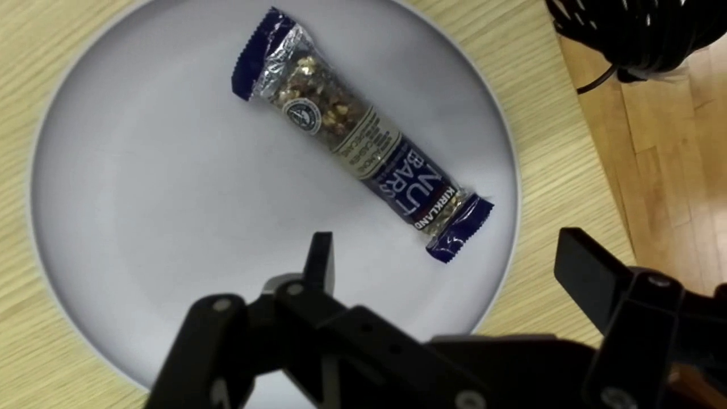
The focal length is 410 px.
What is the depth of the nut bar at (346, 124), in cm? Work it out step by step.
Actual size ≈ 16.0 cm
Edge pixels: (247, 43), (476, 230)
Size in the image = √((476 - 247)² + (230 - 43)²) = 296 px
Distance = focal length × actual size / size in the image = 410 × 16.0 / 296 = 22.2 cm
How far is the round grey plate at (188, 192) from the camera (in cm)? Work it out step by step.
Actual size ≈ 25.5 cm
Edge pixels: (29, 215), (507, 132)
Size in the image = √((507 - 29)² + (215 - 132)²) = 485 px
Distance = focal length × actual size / size in the image = 410 × 25.5 / 485 = 21.6 cm
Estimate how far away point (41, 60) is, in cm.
20.5
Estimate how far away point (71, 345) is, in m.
0.251
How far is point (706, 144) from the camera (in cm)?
125.0
